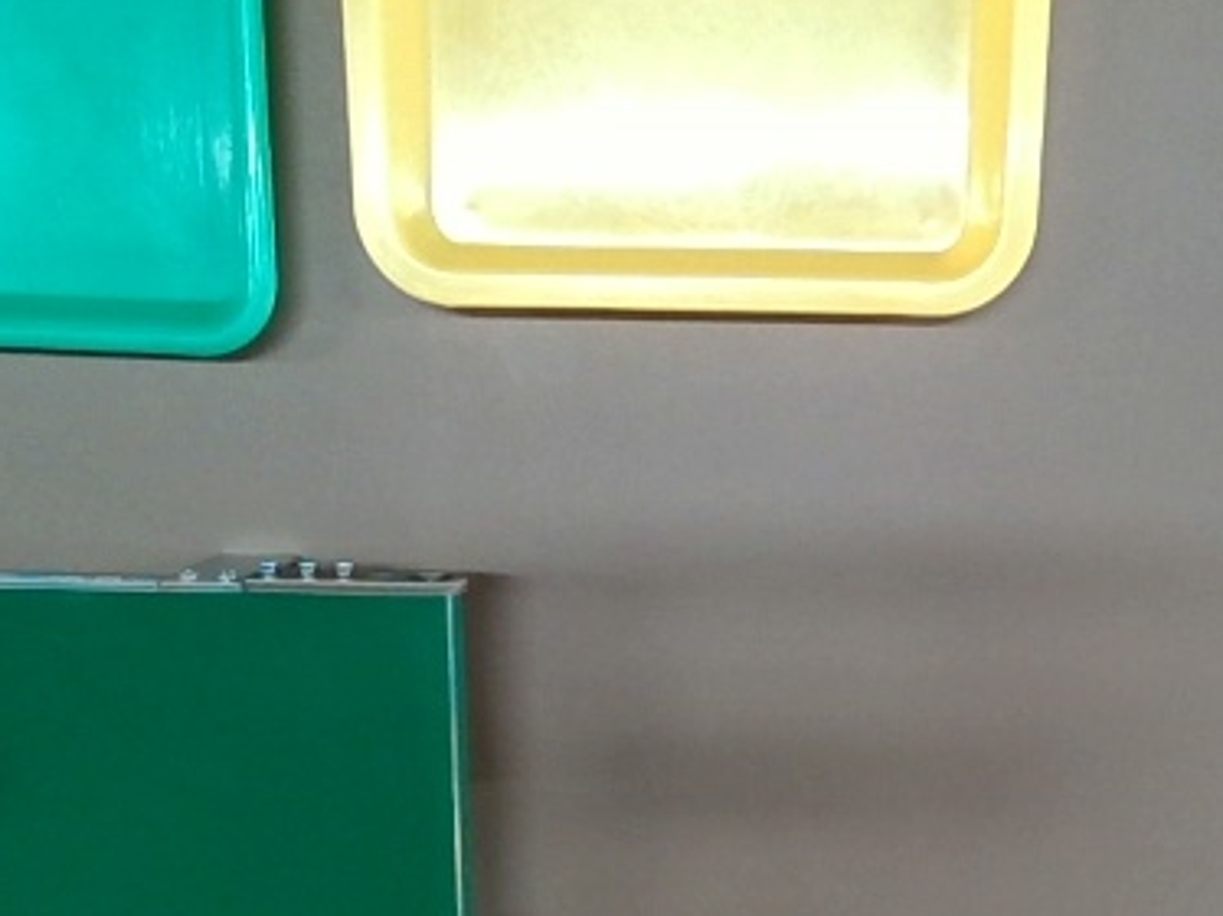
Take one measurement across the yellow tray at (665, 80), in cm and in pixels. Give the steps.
Physical span ~ 26.6 cm
Edge pixels: (351, 81), (1044, 81)
Span in pixels = 1044 - 351 = 693 px
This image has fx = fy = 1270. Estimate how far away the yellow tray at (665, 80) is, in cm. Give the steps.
Depth = focal length * physical span / span in pixels = 1270 * 26.6 / 693 = 48.7 cm
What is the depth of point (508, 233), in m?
0.515
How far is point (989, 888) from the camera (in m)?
0.586
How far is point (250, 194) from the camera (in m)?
0.496
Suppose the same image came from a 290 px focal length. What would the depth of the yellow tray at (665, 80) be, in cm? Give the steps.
Depth = focal length * physical span / span in pixels = 290 * 26.6 / 693 = 11.1 cm
